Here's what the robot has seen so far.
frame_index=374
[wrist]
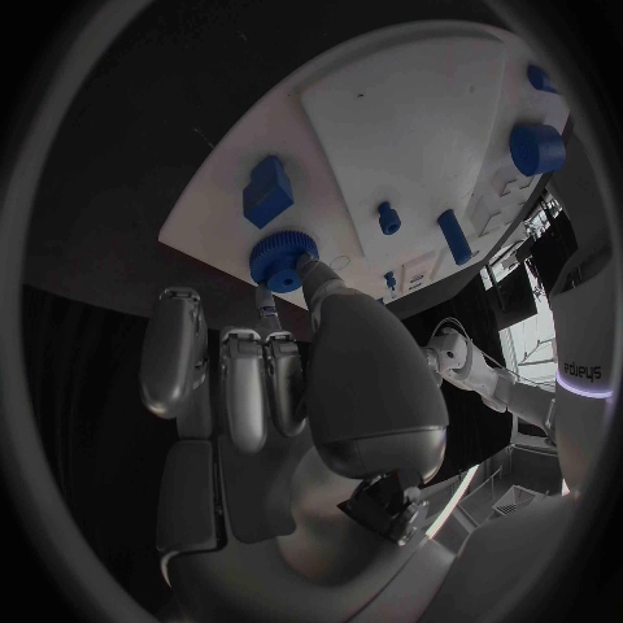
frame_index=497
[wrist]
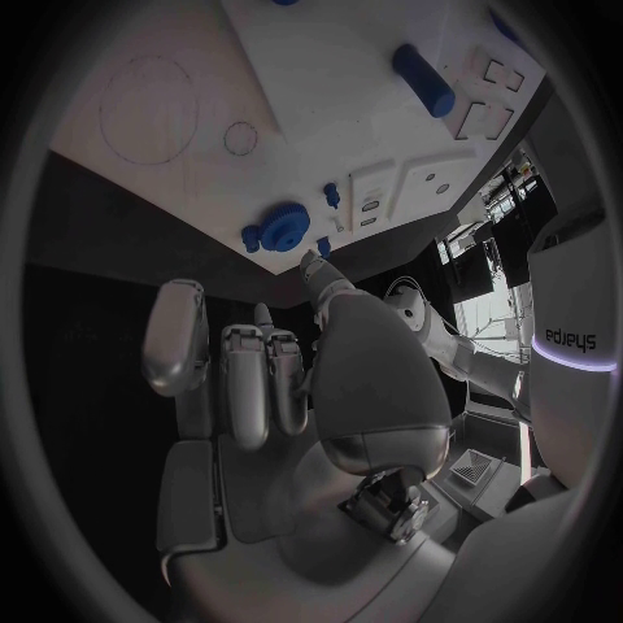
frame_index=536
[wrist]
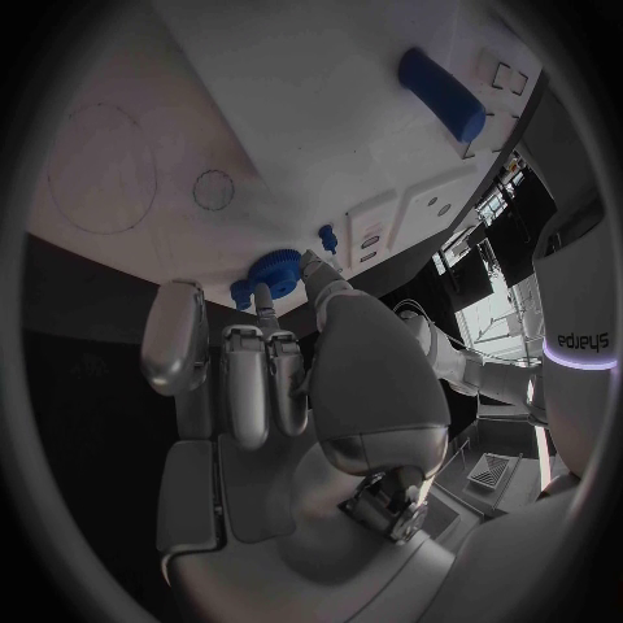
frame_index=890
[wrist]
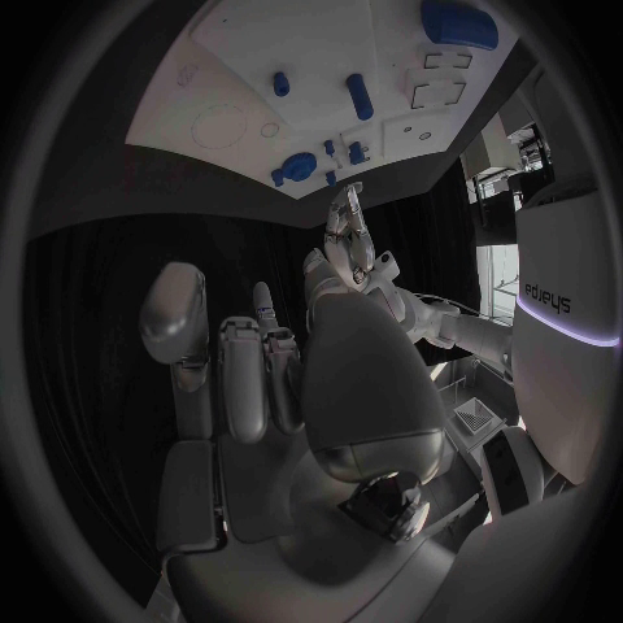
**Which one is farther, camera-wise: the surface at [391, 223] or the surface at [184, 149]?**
the surface at [391, 223]

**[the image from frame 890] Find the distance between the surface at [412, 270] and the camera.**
around 1.281 meters

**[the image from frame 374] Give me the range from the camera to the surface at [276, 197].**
around 0.069 meters

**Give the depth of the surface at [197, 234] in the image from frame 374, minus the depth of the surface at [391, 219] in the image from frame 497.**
-0.150 meters

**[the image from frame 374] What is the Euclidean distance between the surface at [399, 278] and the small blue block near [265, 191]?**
around 0.254 meters

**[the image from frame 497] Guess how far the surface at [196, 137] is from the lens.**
around 0.076 meters

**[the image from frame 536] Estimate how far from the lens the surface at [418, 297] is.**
around 1.322 meters

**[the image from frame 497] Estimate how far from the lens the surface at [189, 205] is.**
around 0.123 meters

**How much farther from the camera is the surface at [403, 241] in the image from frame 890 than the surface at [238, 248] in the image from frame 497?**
1.013 meters

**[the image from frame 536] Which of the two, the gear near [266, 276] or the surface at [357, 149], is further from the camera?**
the gear near [266, 276]

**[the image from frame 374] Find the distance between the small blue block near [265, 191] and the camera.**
around 0.068 meters

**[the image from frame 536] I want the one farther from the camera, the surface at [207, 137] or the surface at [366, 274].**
the surface at [366, 274]

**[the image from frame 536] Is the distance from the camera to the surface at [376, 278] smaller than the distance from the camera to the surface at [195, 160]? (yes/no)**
no

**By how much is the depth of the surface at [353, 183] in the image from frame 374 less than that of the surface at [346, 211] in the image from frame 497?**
0.129 meters

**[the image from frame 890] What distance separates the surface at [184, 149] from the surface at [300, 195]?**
around 0.310 meters

